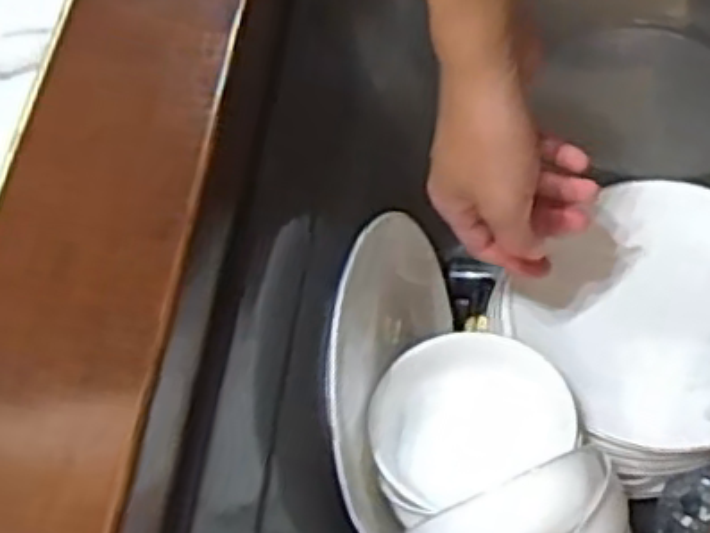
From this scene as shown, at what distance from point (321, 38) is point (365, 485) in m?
0.237

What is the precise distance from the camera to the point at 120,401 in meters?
0.364

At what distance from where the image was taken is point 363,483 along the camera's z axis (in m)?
0.535

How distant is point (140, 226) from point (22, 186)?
0.055 metres

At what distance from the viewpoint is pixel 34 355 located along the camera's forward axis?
38.3 cm

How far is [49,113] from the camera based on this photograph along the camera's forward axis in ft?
1.443

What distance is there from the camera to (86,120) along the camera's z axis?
0.434 metres

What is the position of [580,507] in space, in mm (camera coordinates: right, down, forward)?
(110, 118, 476)

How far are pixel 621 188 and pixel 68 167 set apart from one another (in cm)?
34.9

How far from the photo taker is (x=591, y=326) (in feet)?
1.963

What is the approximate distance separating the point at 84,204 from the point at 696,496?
0.360 m

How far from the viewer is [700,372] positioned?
0.571 meters

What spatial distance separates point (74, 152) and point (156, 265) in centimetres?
7.0

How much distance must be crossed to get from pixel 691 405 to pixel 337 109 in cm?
26.2

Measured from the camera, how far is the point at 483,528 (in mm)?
485

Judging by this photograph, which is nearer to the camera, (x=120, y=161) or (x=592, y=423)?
(x=120, y=161)

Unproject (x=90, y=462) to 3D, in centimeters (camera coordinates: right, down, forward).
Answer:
(-8.7, 6.6, 35.6)

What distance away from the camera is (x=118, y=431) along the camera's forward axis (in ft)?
1.179

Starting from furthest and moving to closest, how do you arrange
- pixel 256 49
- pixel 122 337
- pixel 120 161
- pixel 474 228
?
pixel 474 228, pixel 256 49, pixel 120 161, pixel 122 337

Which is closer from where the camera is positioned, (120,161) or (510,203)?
(120,161)

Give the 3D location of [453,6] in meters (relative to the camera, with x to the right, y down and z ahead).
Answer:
(0.043, -0.112, 0.430)

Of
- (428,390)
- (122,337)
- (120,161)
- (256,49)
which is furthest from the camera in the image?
(428,390)

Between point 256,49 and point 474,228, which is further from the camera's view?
point 474,228
